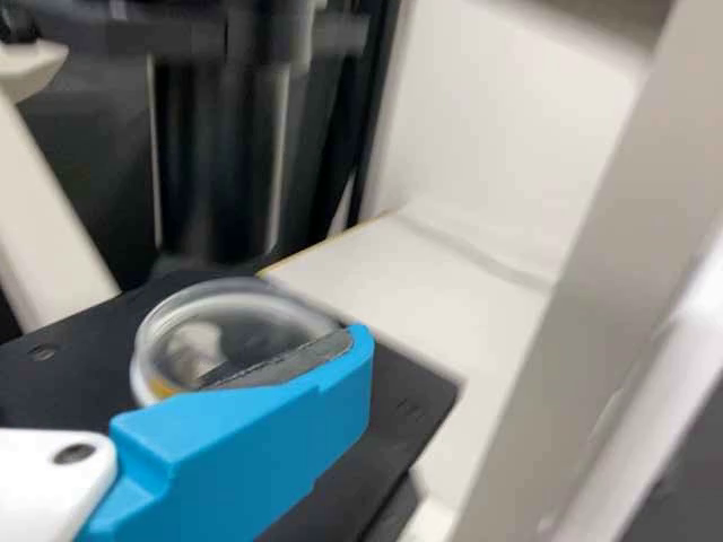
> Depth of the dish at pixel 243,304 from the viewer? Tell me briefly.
Roughly 29.1cm from the viewpoint.
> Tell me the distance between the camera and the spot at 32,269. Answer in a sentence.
I'd say 27.5cm.
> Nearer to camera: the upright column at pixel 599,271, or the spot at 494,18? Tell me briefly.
Closer: the upright column at pixel 599,271
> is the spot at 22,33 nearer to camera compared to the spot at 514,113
yep
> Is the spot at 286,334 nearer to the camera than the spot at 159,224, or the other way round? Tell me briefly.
The spot at 159,224, by the look of it.
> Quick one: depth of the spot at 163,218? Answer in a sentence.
I'd estimate 18.2cm.
